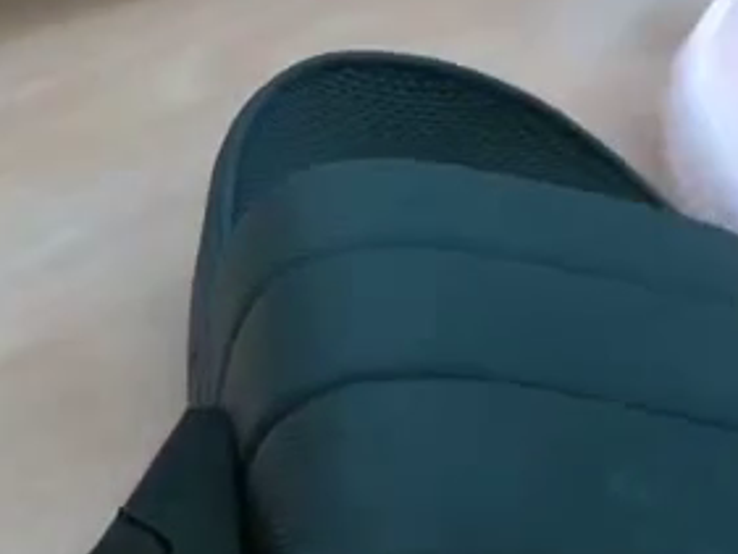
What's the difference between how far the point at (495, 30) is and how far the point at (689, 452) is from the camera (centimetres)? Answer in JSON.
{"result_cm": 16.5}

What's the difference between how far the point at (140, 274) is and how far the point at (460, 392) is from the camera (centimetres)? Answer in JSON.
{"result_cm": 7.7}

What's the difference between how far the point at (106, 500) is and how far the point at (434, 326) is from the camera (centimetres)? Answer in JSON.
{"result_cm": 3.6}

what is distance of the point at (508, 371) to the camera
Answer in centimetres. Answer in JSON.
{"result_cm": 10.0}

